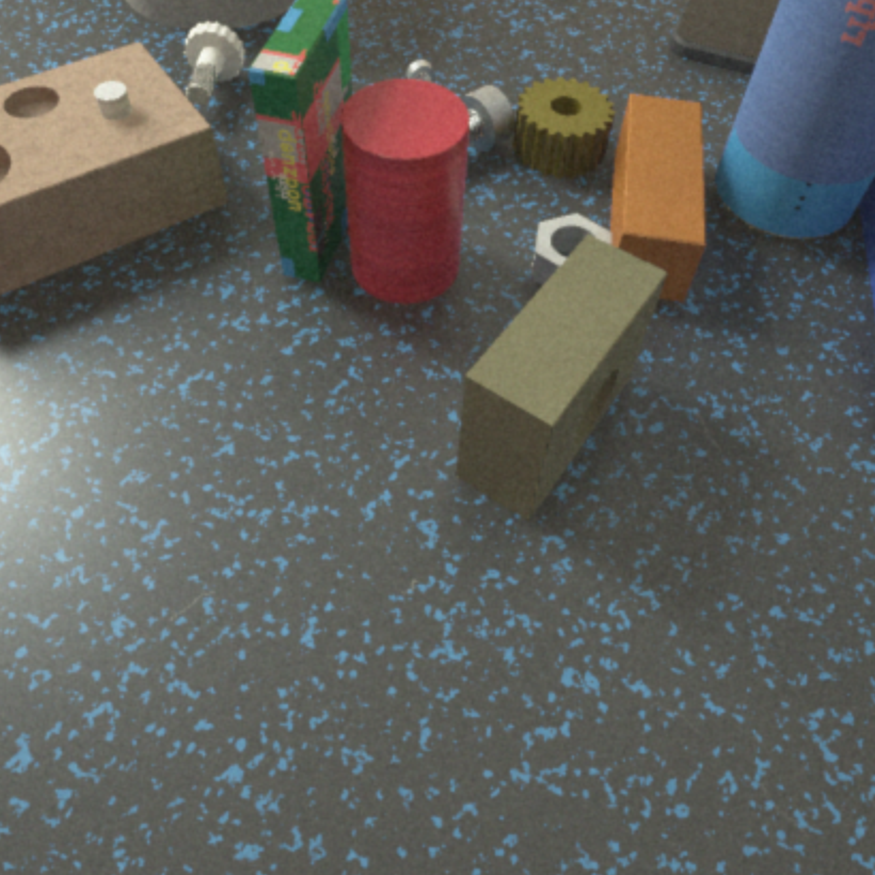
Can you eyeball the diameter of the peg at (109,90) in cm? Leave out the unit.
1
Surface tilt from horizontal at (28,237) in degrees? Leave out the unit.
90
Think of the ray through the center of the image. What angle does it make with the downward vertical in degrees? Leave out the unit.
32
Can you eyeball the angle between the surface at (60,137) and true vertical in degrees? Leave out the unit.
90
